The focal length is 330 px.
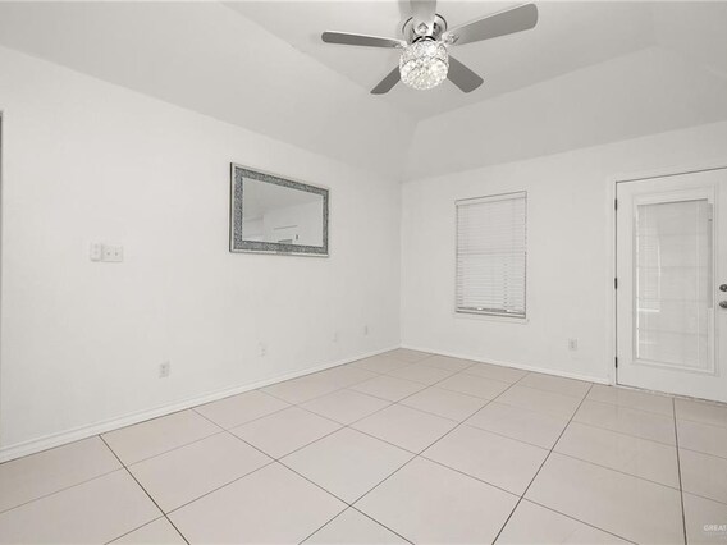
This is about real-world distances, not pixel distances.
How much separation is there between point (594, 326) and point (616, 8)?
2.81 m

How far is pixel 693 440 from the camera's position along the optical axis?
2250mm

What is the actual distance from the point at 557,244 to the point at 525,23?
2604mm

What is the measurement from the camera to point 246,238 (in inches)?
127

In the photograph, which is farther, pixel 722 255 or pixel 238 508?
pixel 722 255

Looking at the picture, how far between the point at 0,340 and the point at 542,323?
4.66 metres

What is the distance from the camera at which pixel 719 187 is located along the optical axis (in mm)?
2944

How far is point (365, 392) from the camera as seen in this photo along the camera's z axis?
3.21 metres

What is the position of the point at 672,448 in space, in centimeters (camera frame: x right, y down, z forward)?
(201, 115, 215)

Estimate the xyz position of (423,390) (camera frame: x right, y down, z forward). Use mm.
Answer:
(580, 1150, 3233)

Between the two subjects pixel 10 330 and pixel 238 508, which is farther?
pixel 10 330

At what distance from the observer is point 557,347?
3.76 m

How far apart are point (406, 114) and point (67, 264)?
3431 millimetres

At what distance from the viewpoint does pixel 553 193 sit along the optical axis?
382 cm

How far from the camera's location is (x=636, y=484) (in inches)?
69.8

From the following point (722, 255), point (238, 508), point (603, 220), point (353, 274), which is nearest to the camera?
point (238, 508)

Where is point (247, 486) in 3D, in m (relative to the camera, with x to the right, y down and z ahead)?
(-0.61, 1.14, 1.77)

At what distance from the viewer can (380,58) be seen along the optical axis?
2798 millimetres

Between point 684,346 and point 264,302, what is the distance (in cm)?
405

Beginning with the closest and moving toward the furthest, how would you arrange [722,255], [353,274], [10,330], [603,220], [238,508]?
[238,508]
[10,330]
[722,255]
[603,220]
[353,274]

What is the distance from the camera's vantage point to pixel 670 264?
3.18 m

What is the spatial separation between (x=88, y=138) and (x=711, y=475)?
4.43 meters
